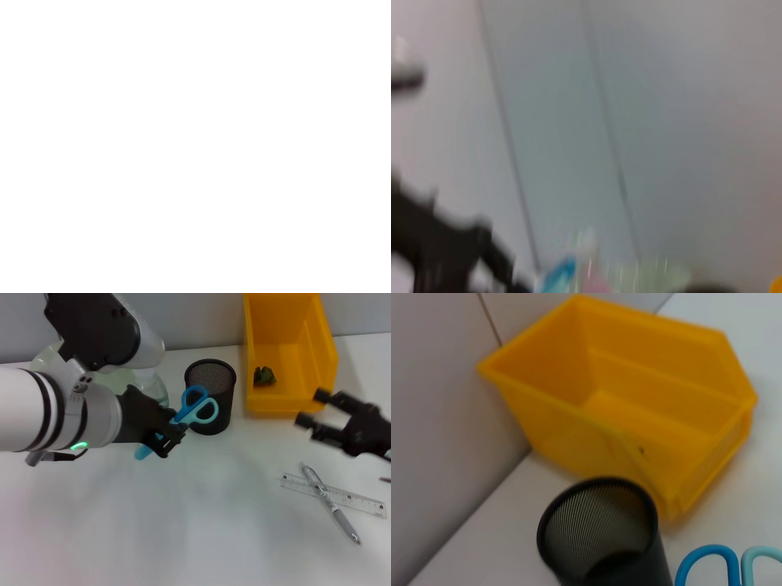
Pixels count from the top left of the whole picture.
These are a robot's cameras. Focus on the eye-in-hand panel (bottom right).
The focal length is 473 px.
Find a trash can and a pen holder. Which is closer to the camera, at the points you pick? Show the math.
Trash can: pixel (624, 420), depth ≈ 54.3 cm
Pen holder: pixel (603, 555), depth ≈ 40.7 cm
Depths: 40.7 < 54.3
Closer: pen holder
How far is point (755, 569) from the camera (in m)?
0.390
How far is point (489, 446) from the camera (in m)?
0.495
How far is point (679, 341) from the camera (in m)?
0.440
